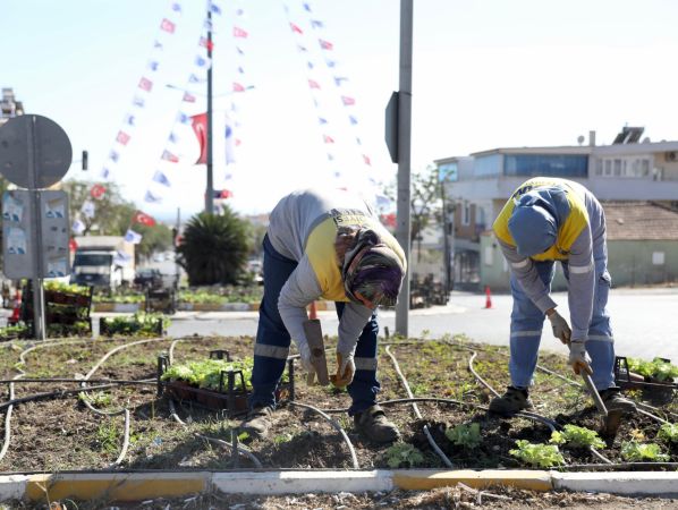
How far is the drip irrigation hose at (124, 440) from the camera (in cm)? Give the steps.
Endpoints: (130, 410), (114, 467)
True span ~ 33.8 cm
Span in the image = sqrt((130 - 114)**2 + (467 - 410)**2) = 59 px
Focal length ~ 740 px
Distance from the camera = focal length * true span / span in the image = 740 * 33.8 / 59 = 423.9 cm
